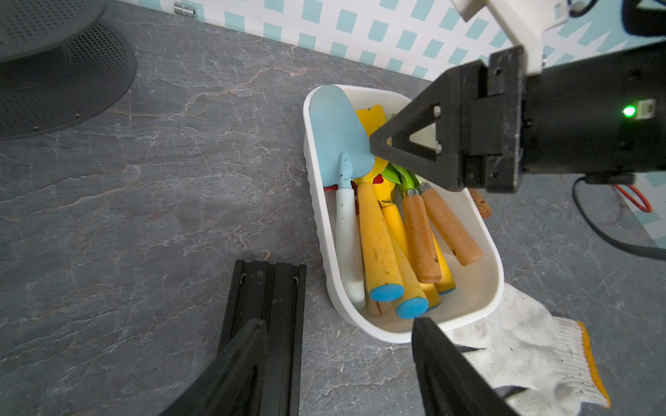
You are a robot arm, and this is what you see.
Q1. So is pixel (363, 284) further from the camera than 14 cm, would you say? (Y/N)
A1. Y

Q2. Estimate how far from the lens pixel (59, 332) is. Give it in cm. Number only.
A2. 15.6

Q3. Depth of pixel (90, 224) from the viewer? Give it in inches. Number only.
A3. 7.4

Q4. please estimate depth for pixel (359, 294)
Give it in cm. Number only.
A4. 19.3

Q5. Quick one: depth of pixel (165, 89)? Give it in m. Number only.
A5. 0.268

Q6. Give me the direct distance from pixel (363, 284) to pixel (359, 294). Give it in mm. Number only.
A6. 10

